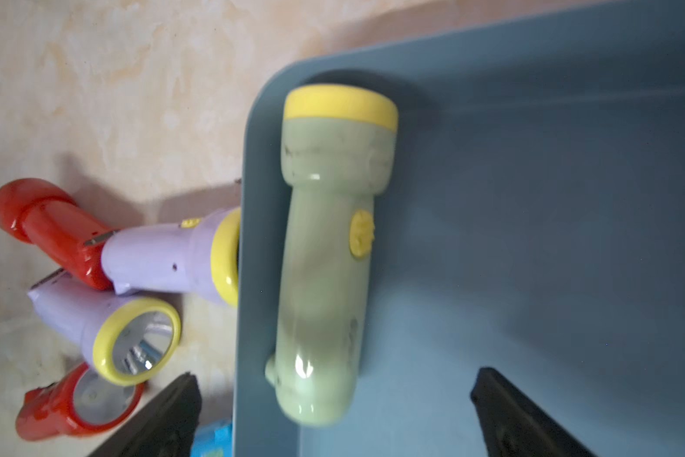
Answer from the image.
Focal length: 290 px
**if the hand moves 2 centimeters straight ahead, does it still fall short of the pale green flashlight near <327, 250>
Answer yes or no.**
Yes.

**how far left right up down to get on the pale green flashlight near <327, 250>**
Left by 0.5 centimeters; up by 3.1 centimeters.

